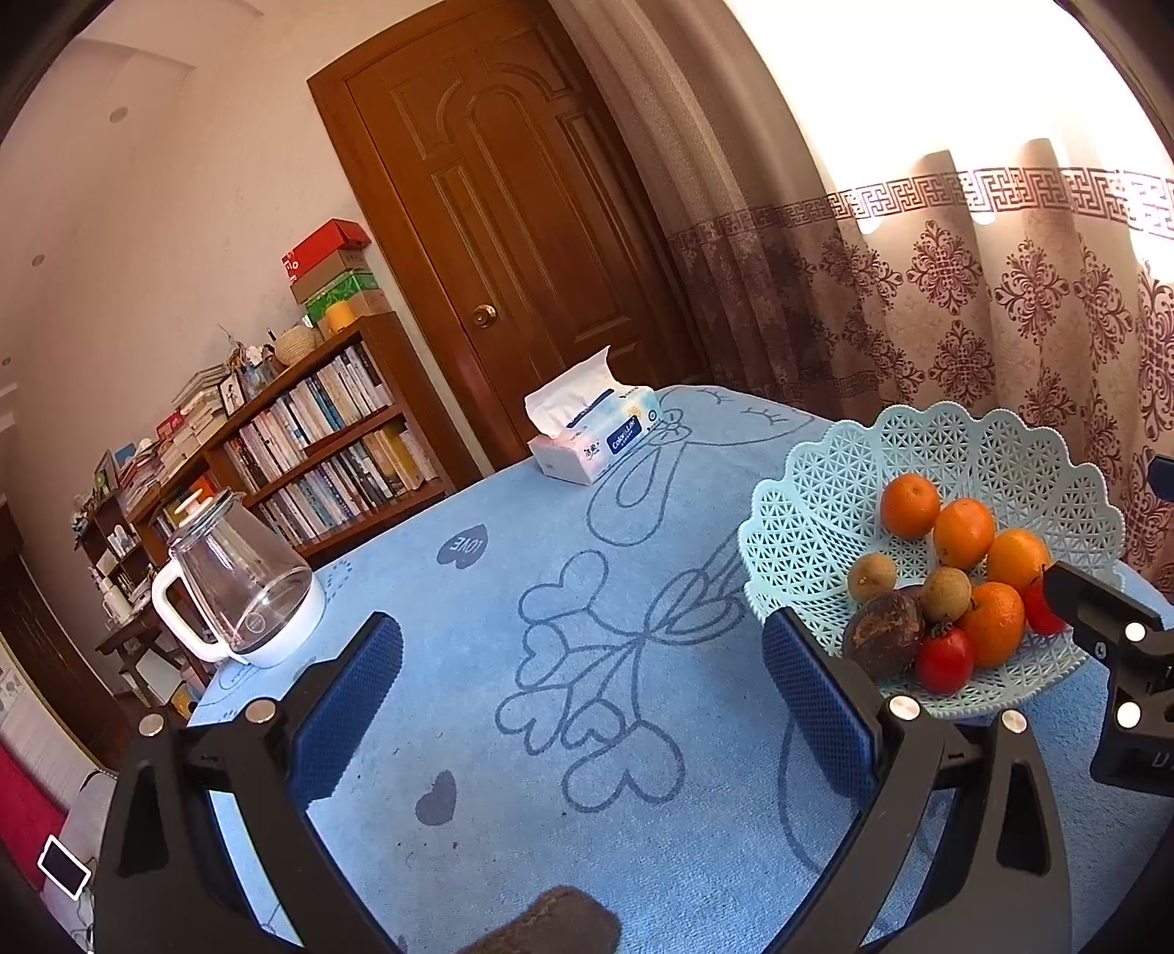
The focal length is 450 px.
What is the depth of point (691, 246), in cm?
94.2
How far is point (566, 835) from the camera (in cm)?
16.6
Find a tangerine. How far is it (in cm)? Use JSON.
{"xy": [910, 501], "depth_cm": 20.7}
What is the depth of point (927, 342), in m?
0.523
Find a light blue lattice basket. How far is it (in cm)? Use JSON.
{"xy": [808, 525], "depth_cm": 24.6}
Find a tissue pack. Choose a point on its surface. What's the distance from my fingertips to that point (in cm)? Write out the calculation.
Where the fingertips would meet: pixel (582, 601), depth ≈ 13.1 cm
Tissue pack: pixel (593, 419), depth ≈ 46.7 cm
Forward = object depth - fingertip depth = 46.7 - 13.1 = 33.6 cm
Right of the fingertips ≈ 1.1 cm
Down from the fingertips ≈ -10.2 cm
Total distance = √(forward² + right² + down²) = √(33.6² + 1.1² + (-10.2)²) = 35.1 cm
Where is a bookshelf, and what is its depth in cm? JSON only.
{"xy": [376, 505], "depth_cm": 135.2}
